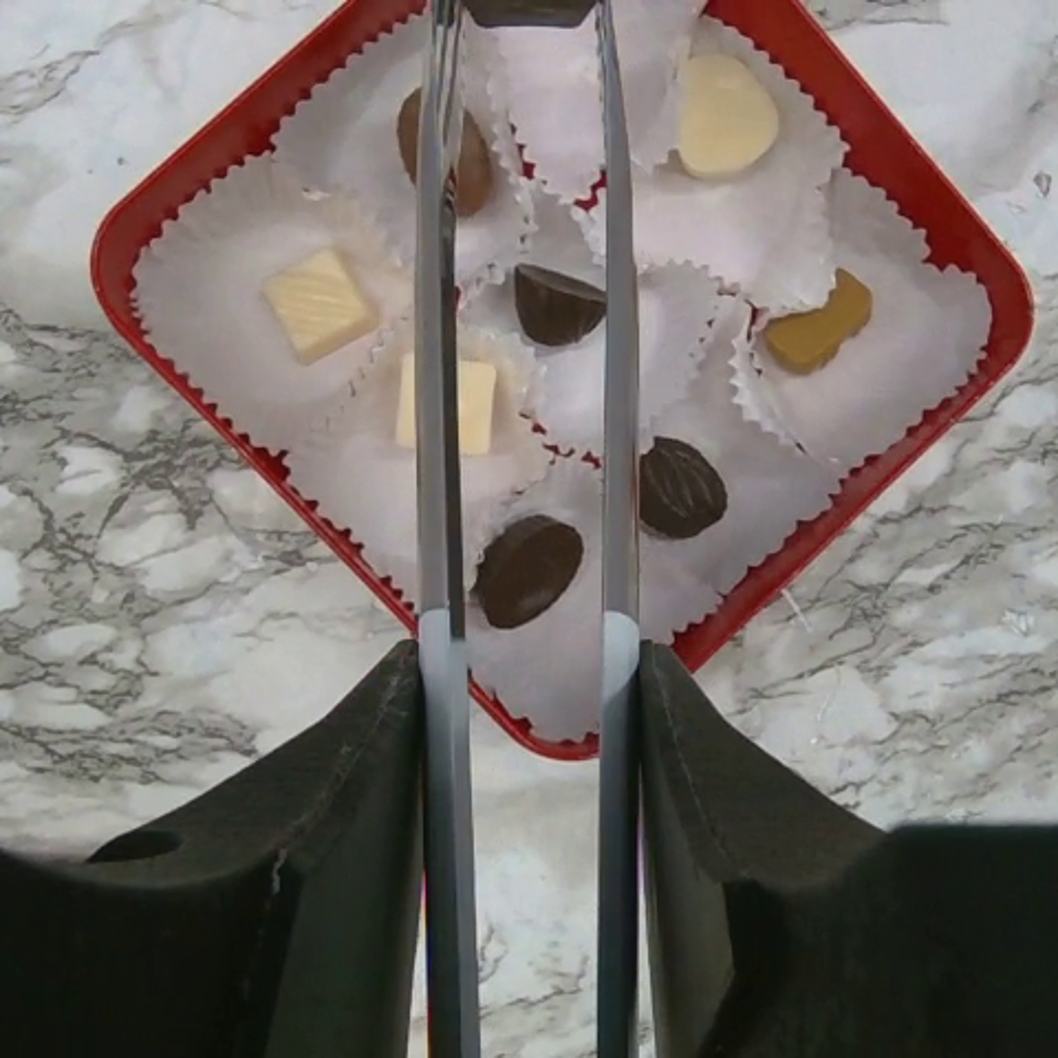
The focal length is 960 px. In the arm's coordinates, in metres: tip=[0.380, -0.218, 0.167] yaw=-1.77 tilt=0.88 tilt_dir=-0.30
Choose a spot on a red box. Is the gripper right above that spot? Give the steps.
Red box: at (887, 159)
Going straight down, the gripper lands at: (500, 604)
Gap right in the image ≈ 0.106 m
Gap up in the image ≈ 0.123 m
Image right, in the arm's axes = (cos(yaw), sin(yaw)) = (cos(-1.77), sin(-1.77)) = (-0.198, -0.980)
Image up, in the arm's axes = (-sin(yaw), cos(yaw)) = (0.980, -0.198)
Move = gap right × image right + gap up × image up = 0.106 × (-0.198, -0.980) + 0.123 × (0.980, -0.198) = (0.100, -0.128) m
New position = tip + move = (0.380, -0.218) + (0.100, -0.128) = (0.480, -0.346) m
Length of the move = √(0.100² + (-0.128)²) = 0.162 m
Lined up (within 0.02 m)? 0.162 ≥ 0.02, so no
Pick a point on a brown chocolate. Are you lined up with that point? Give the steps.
Brown chocolate: at (530, 560)
Going straight down, the gripper lands at: (500, 604)
Gap right in the image ≈ 0.009 m
Gap up in the image ≈ 0.012 m
Image right, in the arm's axes = (cos(yaw), sin(yaw)) = (cos(-1.77), sin(-1.77)) = (-0.198, -0.980)
Image up, in the arm's axes = (-sin(yaw), cos(yaw)) = (0.980, -0.198)
Move = gap right × image right + gap up × image up = 0.009 × (-0.198, -0.980) + 0.012 × (0.980, -0.198) = (0.010, -0.011) m
New position = tip + move = (0.380, -0.218) + (0.010, -0.011) = (0.390, -0.229) m
Length of the move = √(0.010² + (-0.011)²) = 0.015 m
Lined up (within 0.02 m)? 0.015 < 0.02, so yes
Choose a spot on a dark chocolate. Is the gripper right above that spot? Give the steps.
Dark chocolate: at (679, 483)
Going straight down, the gripper lands at: (500, 604)
Gap right in the image ≈ 0.052 m
Gap up in the image ≈ 0.034 m
Image right, in the arm's axes = (cos(yaw), sin(yaw)) = (cos(-1.77), sin(-1.77)) = (-0.198, -0.980)
Image up, in the arm's axes = (-sin(yaw), cos(yaw)) = (0.980, -0.198)
Move = gap right × image right + gap up × image up = 0.052 × (-0.198, -0.980) + 0.034 × (0.980, -0.198) = (0.023, -0.058) m
New position = tip + move = (0.380, -0.218) + (0.023, -0.058) = (0.403, -0.276) m
Length of the move = √(0.023² + (-0.058)²) = 0.062 m
Lined up (within 0.02 m)? 0.062 ≥ 0.02, so no
